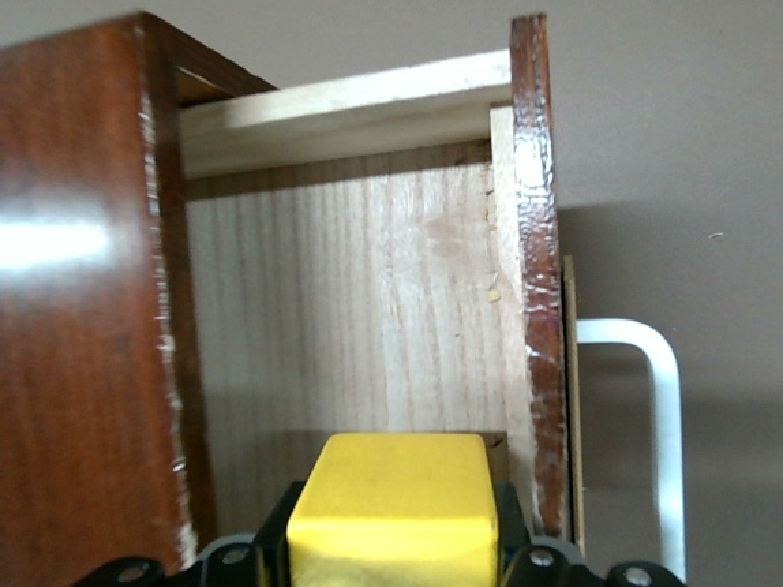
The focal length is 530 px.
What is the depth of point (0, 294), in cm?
15.6
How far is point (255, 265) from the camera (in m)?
0.225
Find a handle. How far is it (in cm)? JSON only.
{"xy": [604, 331], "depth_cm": 16.7}
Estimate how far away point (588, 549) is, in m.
0.324
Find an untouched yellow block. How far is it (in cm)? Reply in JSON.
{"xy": [392, 526], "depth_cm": 12.8}
